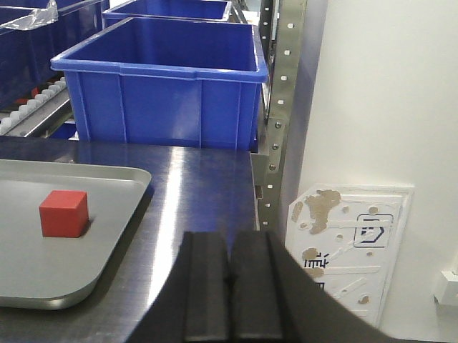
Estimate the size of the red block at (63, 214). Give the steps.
Actual span ≈ 4.8 cm
Opposite edges: (63, 190), (63, 236)
Span in the image = 236 − 190 = 46 px
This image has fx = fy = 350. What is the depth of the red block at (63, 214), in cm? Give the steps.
Depth = focal length × actual span / span in the image = 350 × 4.8 / 46 = 36.5 cm
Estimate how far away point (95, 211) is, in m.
0.404
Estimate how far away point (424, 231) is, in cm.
94.0
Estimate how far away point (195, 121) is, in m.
0.609
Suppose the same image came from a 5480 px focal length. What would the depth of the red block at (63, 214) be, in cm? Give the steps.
Depth = focal length × actual span / span in the image = 5480 × 4.8 / 46 = 571.8 cm
